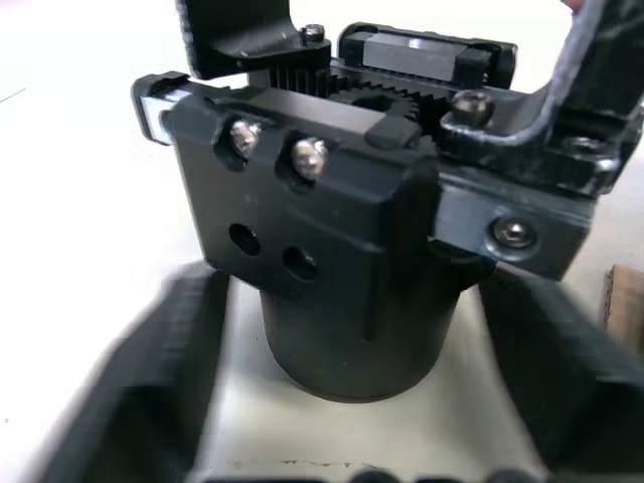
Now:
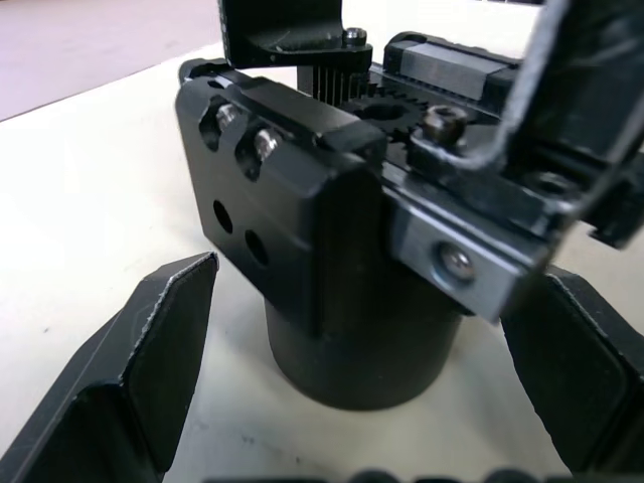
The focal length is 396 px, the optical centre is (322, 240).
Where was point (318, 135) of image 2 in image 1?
[362, 136]
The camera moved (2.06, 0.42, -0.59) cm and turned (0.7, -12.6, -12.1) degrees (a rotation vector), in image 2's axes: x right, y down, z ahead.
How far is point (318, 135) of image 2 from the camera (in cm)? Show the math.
Same point in image 1: (362, 136)
Lens distortion: small
With the camera's turn undone = (362, 136) rotated by (-0.7, 12.6, 12.1) degrees = (475, 156)
Shift in x = 475 - 318 = 157 px
Pixels from centre = 475 - 322 = 153 px
Depth = (focal length * move right - pixels from centre * move ahead) / shift = (396 * 2.06 - 153 * (-0.59)) / 157 = (815.76 - (-90.27)) / 157 = 906.03 / 157 = 5.8 cm
